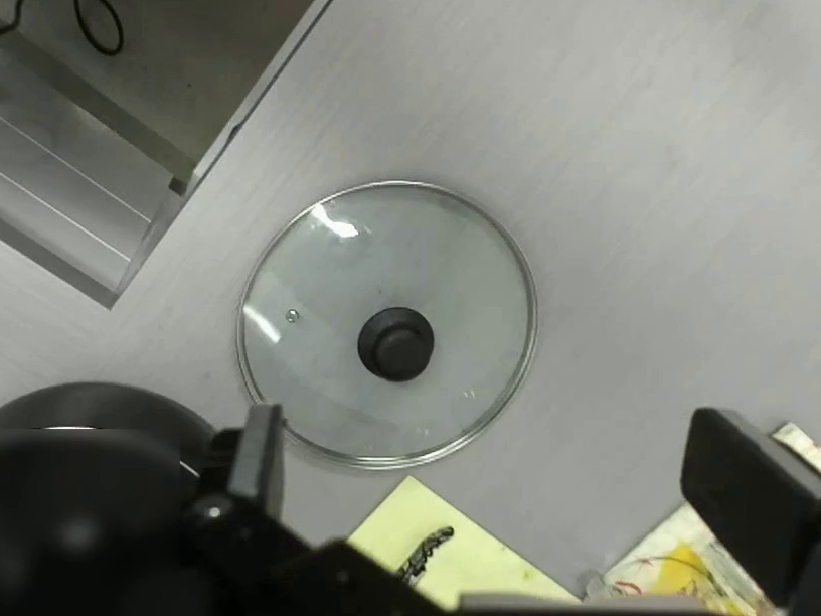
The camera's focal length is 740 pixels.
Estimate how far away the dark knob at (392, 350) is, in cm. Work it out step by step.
True span ≈ 5.6 cm
Opposite edges: (383, 378), (408, 309)
Apparent span = √((408 − 383)² + (378 − 309)²) = 73 px
Depth = focal length × true span / apparent span = 740 × 5.6 / 73 = 56.8 cm
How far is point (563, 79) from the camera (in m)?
0.547
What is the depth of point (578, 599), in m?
0.726
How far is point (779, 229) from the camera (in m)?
0.610
